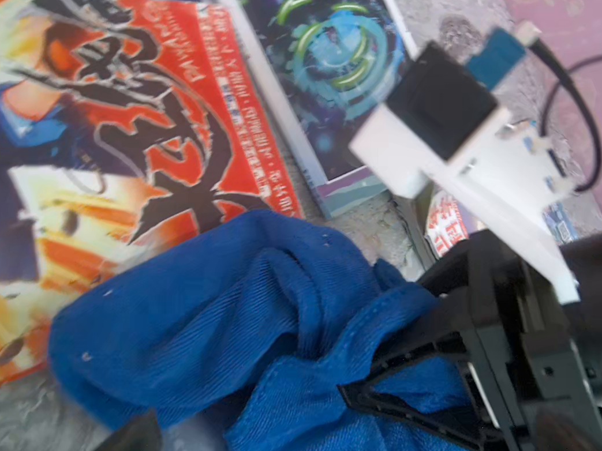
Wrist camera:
**Is a small leftward camera yaw a good way to centre the book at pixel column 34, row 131?**
Yes.

**If we cropped this photo down to only its right half, would the book still be in it?**
No.

